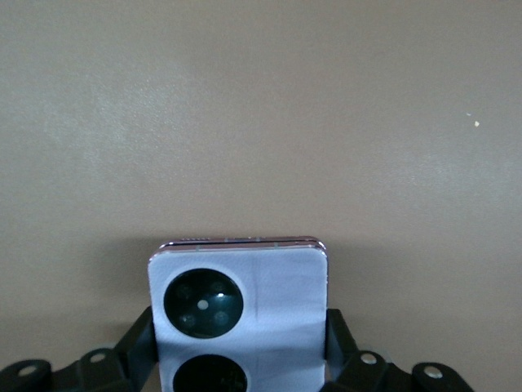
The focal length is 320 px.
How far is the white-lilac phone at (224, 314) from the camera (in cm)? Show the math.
Real size ~ 7.2 cm
Edge pixels: (153, 314), (325, 314)
Size in the image = 325 - 153 = 172 px
Depth = focal length * real size / size in the image = 320 * 7.2 / 172 = 13.4 cm
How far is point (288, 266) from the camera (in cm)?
12.9
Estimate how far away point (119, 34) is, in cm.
16.4
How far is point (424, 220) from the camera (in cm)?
20.0
